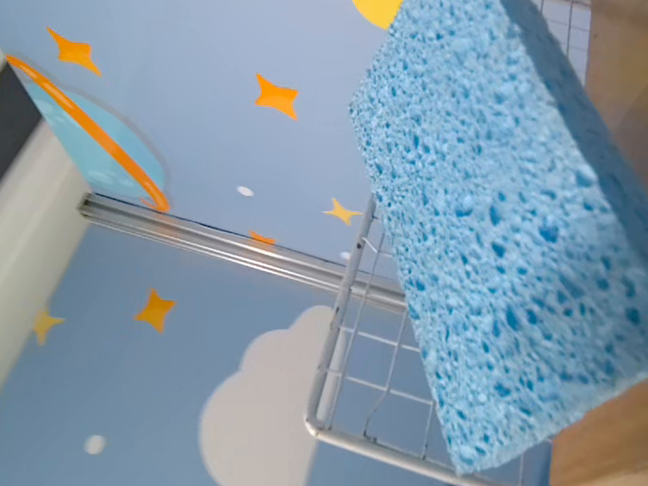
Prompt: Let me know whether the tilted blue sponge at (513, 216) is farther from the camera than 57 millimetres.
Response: yes

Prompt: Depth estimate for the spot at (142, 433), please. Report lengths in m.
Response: 0.817 metres

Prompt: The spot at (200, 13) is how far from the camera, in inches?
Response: 19.7 inches

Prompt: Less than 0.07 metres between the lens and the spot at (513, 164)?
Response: no

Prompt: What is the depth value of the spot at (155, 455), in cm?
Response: 80.7 centimetres

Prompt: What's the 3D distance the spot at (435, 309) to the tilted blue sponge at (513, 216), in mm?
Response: 33 millimetres

